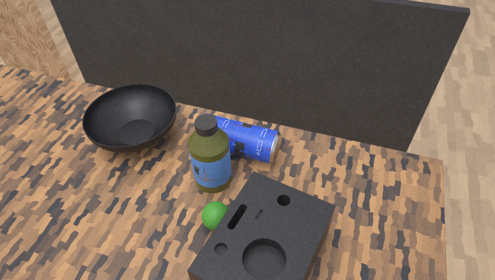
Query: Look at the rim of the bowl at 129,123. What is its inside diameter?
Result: 150 mm
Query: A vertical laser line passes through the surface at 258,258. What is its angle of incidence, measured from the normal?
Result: 0°
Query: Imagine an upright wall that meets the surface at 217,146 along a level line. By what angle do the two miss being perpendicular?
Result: 57°
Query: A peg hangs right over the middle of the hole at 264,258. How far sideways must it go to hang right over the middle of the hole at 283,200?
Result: 82 mm
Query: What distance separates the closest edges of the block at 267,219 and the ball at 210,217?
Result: 7 mm
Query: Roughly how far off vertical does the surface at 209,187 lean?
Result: 1°
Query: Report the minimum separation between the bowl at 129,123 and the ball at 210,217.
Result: 142 mm
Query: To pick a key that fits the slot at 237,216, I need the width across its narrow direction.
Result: 10 mm
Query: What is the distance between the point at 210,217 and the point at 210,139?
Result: 103 mm
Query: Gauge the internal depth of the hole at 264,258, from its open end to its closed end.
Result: 17 mm
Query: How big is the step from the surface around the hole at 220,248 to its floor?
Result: 7 mm
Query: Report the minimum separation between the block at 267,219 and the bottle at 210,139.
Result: 45 mm
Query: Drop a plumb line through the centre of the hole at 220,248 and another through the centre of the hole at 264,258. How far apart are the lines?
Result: 51 mm
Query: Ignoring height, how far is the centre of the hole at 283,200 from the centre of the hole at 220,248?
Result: 101 mm
